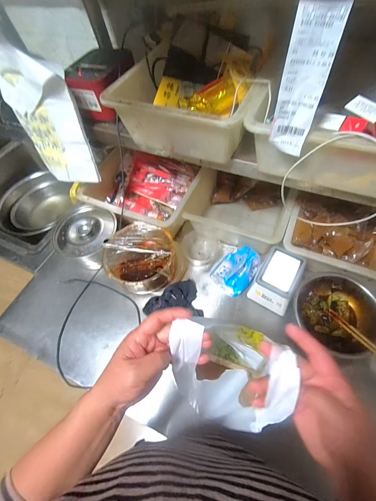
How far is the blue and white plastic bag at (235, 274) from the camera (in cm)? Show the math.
Endpoints: (256, 252), (221, 287)
Actual span ≈ 13.1 cm
Apparent span = √((256 - 221)² + (287 - 252)²) = 49 px
Focal length ≈ 250 px
Depth = focal length × actual span / apparent span = 250 × 13.1 / 49 = 66.8 cm
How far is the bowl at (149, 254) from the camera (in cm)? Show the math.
Endpoints: (102, 259), (186, 260)
Actual span ≈ 22.4 cm
Apparent span = √((186 - 102)² + (260 - 259)²) = 84 px
Depth = focal length × actual span / apparent span = 250 × 22.4 / 84 = 66.7 cm
